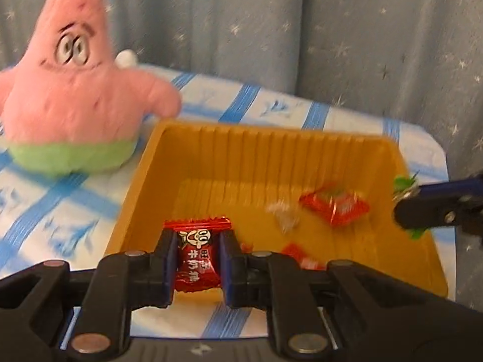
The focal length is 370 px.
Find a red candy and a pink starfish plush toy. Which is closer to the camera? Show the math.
Red candy: pixel (197, 272), depth ≈ 14.3 cm
Pink starfish plush toy: pixel (73, 111), depth ≈ 35.6 cm
Compare the depths: 14.3 < 35.6
Closer to the camera: red candy
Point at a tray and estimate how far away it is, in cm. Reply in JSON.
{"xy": [194, 169], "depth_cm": 42.6}
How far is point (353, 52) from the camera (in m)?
0.586
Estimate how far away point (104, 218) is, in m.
0.383
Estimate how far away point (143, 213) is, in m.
0.325
